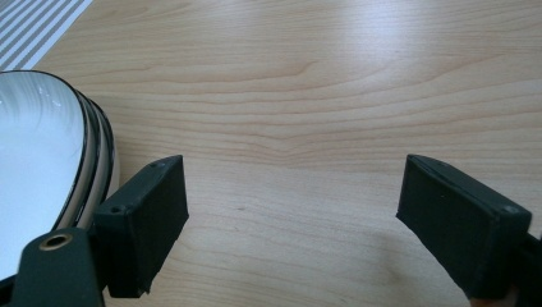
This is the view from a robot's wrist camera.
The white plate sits 169 millimeters from the camera.
